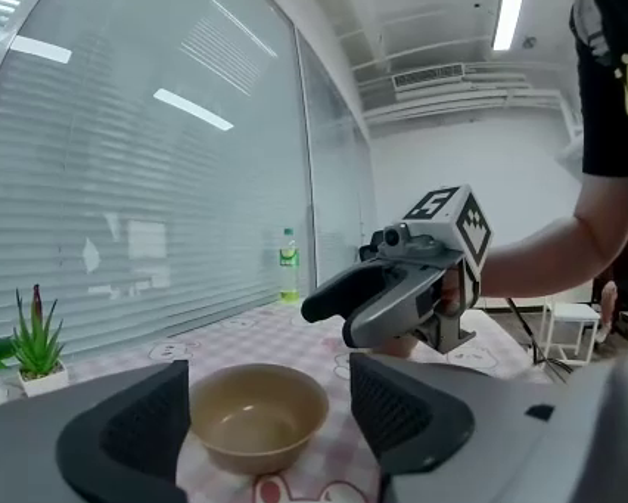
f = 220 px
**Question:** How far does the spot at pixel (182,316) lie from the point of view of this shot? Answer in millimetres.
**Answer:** 430

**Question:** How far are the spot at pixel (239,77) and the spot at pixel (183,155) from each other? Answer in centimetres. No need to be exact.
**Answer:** 41

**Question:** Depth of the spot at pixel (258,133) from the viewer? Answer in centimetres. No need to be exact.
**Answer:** 70

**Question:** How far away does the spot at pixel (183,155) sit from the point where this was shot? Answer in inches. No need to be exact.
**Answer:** 17

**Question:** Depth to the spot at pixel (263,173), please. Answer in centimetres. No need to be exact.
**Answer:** 73

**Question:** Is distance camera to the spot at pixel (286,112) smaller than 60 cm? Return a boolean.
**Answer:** false

